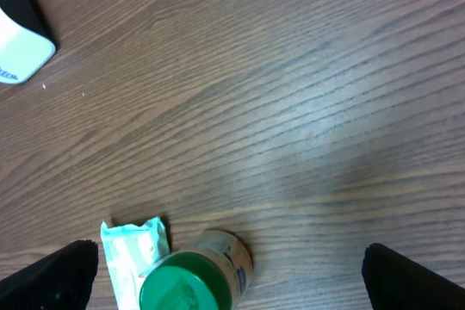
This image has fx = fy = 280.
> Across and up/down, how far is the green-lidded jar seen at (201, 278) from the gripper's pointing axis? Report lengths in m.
Shift 0.020 m left and 0.084 m down.
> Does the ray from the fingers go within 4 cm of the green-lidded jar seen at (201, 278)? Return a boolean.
False
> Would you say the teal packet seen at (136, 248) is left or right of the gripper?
Looks like left.
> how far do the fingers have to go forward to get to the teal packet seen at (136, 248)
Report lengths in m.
Still 0.138 m.
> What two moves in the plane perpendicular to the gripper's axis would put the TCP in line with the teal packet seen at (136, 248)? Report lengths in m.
It's 0.094 m left and 0.127 m down in the gripper's frame.
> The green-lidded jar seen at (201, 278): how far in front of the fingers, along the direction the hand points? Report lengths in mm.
65 mm or so.
